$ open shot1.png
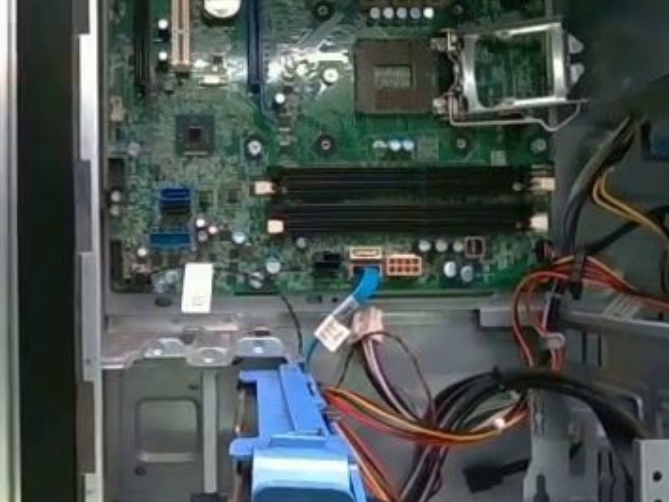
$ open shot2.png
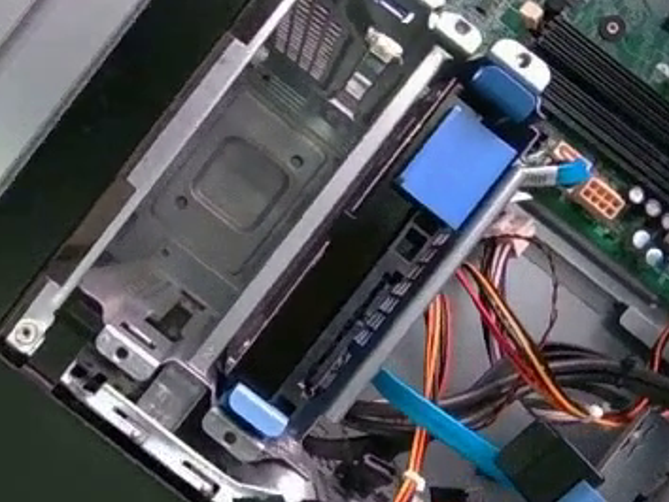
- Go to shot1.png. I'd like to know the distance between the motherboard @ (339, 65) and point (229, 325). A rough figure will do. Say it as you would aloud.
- Sixteen centimetres
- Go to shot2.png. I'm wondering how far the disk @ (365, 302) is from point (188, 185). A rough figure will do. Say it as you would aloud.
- Seventeen centimetres
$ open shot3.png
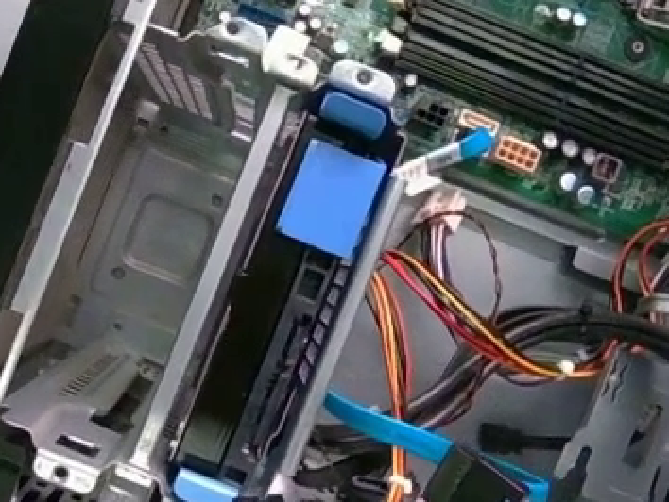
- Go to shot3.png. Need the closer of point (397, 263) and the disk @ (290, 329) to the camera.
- The disk @ (290, 329)
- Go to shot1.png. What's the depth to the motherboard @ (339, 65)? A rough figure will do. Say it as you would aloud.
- Forty-one centimetres
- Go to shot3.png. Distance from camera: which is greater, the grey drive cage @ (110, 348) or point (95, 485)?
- The grey drive cage @ (110, 348)
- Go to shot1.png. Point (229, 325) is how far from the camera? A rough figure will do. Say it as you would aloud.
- Forty centimetres
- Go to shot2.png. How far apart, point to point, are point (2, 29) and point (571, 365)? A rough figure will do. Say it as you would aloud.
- Twenty-nine centimetres
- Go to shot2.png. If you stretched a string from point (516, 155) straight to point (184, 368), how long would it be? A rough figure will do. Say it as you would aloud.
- Eleven centimetres
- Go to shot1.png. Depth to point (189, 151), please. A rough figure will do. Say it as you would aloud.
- Forty centimetres
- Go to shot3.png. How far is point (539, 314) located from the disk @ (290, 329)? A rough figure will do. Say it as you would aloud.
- Fifteen centimetres
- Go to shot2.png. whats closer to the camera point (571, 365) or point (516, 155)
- Point (516, 155)
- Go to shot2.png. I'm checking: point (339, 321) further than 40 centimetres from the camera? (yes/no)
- No
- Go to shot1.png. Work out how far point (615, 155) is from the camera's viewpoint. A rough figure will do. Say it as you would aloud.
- Forty-two centimetres
